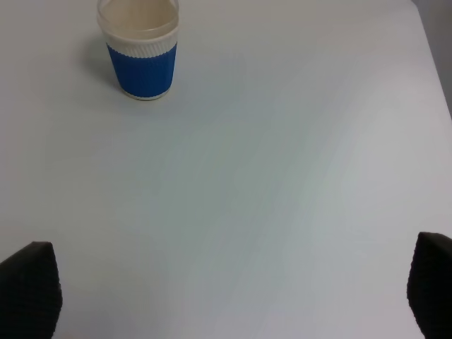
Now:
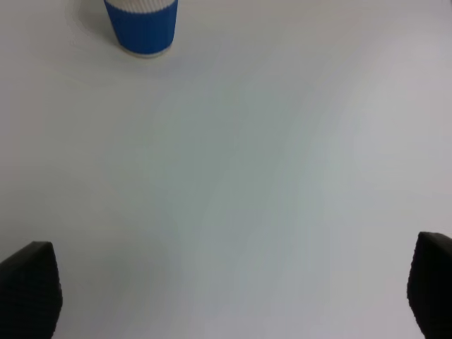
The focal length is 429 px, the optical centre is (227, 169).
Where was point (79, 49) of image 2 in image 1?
[82, 92]
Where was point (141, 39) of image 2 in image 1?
[141, 82]
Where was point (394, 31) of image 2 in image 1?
[377, 77]
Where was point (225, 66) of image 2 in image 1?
[220, 107]
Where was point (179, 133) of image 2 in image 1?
[176, 169]
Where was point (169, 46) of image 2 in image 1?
[168, 88]
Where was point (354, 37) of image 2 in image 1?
[341, 83]
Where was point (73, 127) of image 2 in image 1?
[74, 163]
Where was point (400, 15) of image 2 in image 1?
[382, 63]
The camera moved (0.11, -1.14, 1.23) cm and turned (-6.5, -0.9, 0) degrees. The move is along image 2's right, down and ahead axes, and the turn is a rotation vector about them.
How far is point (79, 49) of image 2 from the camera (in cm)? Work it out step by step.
Same point in image 1: (82, 92)
Lens distortion: small
With the camera's turn undone = (82, 92) rotated by (6.5, 0.9, 0) degrees = (86, 41)
Disparity in y = 41 − 49 = -8 px, too small to triangulate
Depth ≈ 34.8 cm
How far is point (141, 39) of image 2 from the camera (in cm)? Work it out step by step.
Same point in image 1: (141, 82)
Lens distortion: small
With the camera's turn undone = (141, 82) rotated by (6.5, 0.9, 0) degrees = (146, 30)
Disparity in y = 30 − 39 = -9 px, too small to triangulate
Depth ≈ 32.8 cm
